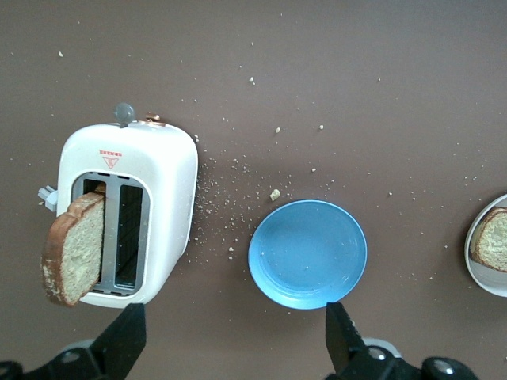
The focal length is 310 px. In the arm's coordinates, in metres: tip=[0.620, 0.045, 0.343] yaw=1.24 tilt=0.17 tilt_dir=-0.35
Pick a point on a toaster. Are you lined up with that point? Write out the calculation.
Toaster: pixel (143, 158)
Spot straight below the gripper: (250, 176)
Gap right in the picture ≈ -0.110 m
Gap up in the picture ≈ 0.055 m
Picture right, in the arm's axes = (cos(yaw), sin(yaw)) = (cos(1.24), sin(1.24)) = (0.325, 0.946)
Picture up, in the arm's axes = (-sin(yaw), cos(yaw)) = (-0.946, 0.325)
Move = gap right × picture right + gap up × picture up = -0.110 × (0.325, 0.946) + 0.055 × (-0.946, 0.325) = (-0.088, -0.086) m
Goal = tip + move = (0.620, 0.045) + (-0.088, -0.086) = (0.532, -0.041) m
Length of the move = √((-0.088)² + (-0.086)²) = 0.123 m
Lined up (within 0.02 m)? 0.123 ≥ 0.02, so no
